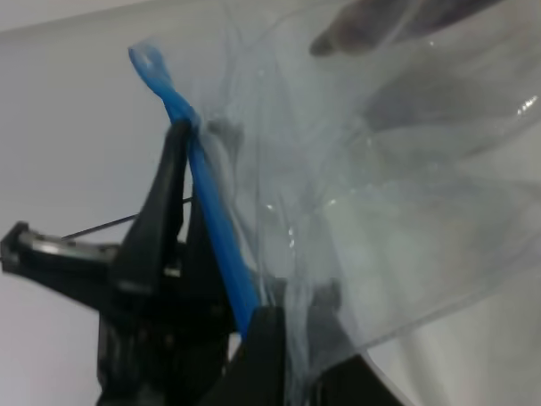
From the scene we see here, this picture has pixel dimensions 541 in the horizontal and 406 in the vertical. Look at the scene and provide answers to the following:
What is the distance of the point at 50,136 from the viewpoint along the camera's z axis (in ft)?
1.70

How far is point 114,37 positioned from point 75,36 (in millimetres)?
37

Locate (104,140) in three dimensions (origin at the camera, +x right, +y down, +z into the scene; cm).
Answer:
(-15.8, -5.9, 52.2)

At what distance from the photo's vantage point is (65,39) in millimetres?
529

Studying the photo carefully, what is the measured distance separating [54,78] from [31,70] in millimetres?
23

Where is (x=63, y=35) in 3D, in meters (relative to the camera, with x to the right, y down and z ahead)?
(-0.198, -0.161, 0.530)

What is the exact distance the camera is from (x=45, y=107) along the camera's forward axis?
521 mm

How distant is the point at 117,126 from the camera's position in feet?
1.72

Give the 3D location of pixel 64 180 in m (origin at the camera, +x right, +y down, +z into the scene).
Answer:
(-0.192, -0.021, 0.513)

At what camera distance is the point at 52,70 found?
0.53 meters

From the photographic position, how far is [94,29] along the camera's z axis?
1.743 feet

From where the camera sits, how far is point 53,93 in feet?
1.72

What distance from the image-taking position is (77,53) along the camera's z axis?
0.53 metres

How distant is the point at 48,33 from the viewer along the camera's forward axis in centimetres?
53.0
